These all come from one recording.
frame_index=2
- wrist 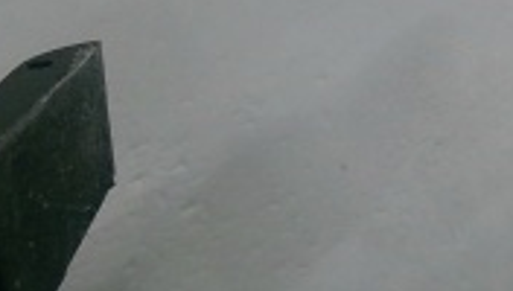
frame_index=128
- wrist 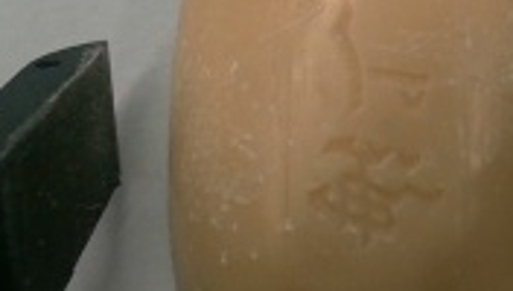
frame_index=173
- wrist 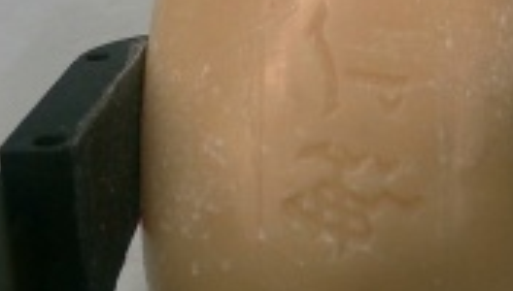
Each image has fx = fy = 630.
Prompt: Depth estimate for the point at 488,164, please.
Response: 7.8 cm

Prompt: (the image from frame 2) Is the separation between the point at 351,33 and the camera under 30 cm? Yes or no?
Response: Yes

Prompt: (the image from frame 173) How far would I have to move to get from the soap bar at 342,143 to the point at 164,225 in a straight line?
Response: 2.6 cm

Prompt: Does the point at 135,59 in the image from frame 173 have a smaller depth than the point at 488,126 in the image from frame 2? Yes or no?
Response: Yes

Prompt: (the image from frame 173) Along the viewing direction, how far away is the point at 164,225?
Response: 8.4 cm

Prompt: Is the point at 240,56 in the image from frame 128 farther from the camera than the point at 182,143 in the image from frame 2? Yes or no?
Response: No

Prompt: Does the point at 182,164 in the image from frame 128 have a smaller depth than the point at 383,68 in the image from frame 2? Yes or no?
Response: Yes

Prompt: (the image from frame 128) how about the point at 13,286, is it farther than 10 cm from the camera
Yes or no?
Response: No

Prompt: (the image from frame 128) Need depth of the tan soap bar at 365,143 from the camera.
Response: 8.5 cm

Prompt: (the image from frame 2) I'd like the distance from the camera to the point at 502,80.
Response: 14.6 cm

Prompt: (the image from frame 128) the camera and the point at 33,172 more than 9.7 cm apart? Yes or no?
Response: No

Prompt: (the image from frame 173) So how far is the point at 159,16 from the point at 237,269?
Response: 3.7 cm

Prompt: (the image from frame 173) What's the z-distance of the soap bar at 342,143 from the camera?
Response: 7.5 cm

